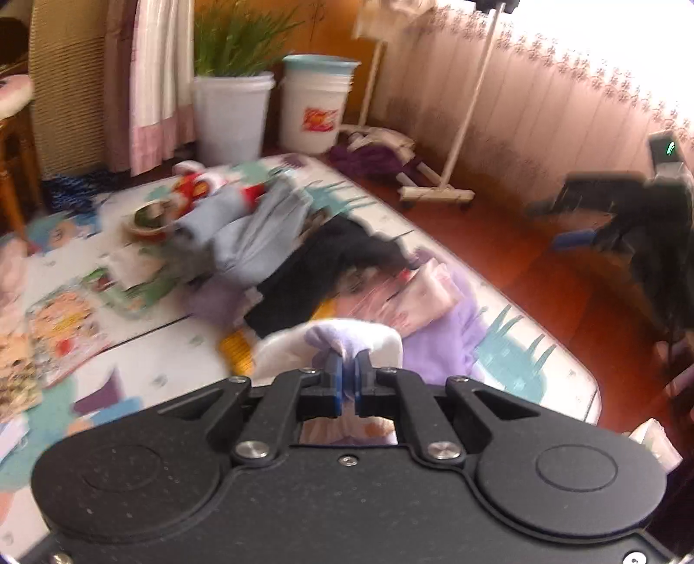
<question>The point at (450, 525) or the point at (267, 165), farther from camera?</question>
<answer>the point at (267, 165)</answer>
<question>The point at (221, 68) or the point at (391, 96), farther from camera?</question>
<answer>the point at (391, 96)</answer>
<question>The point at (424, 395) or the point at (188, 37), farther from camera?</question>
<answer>the point at (188, 37)</answer>
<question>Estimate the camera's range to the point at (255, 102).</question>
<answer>approximately 104.2 cm</answer>
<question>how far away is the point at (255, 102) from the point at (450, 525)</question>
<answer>approximately 127.6 cm</answer>
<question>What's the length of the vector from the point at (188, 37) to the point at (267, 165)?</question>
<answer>approximately 61.8 cm</answer>
